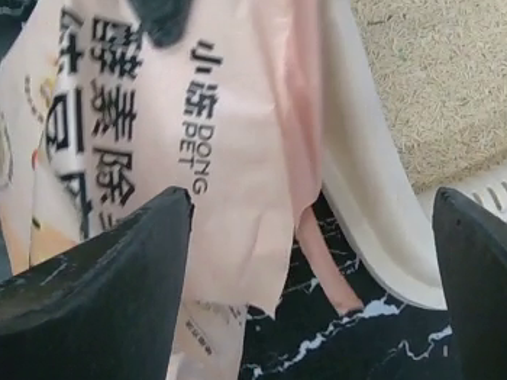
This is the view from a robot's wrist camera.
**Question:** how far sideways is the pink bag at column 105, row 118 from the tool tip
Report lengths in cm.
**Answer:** Roughly 8.6 cm left.

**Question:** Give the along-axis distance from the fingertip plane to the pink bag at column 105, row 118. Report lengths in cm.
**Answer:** Still 7.2 cm.

